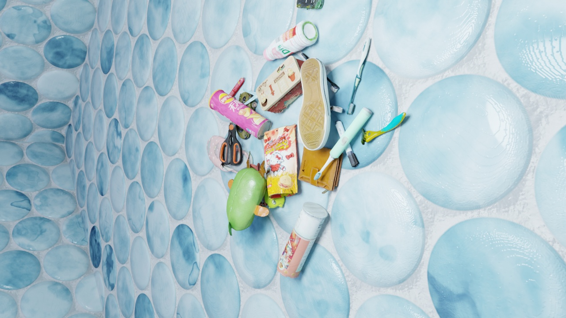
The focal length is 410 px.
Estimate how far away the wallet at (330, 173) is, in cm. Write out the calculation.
Edge pixels: (326, 147), (318, 187)
Physical span across the line of sight ≈ 10.8 cm
Span in pixels = sqrt((326 - 318)^2 + (187 - 147)^2) = 41 px
Distance = focal length * physical span / span in pixels = 410 * 10.8 / 41 = 108.0 cm
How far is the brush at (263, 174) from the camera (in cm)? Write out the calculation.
Edge pixels: (257, 163), (262, 206)
Physical span across the line of sight ≈ 13.7 cm
Span in pixels = sqrt((262 - 257)^2 + (206 - 163)^2) = 43 px
Distance = focal length * physical span / span in pixels = 410 * 13.7 / 43 = 130.6 cm
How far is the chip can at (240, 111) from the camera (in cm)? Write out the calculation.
Edge pixels: (211, 95), (267, 131)
Physical span across the line of sight ≈ 20.9 cm
Span in pixels = sqrt((267 - 211)^2 + (131 - 95)^2) = 67 px
Distance = focal length * physical span / span in pixels = 410 * 20.9 / 67 = 127.9 cm
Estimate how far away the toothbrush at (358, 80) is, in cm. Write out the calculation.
Edge pixels: (368, 38), (349, 114)
Physical span across the line of sight ≈ 19.4 cm
Span in pixels = sqrt((368 - 349)^2 + (114 - 38)^2) = 78 px
Distance = focal length * physical span / span in pixels = 410 * 19.4 / 78 = 102.0 cm
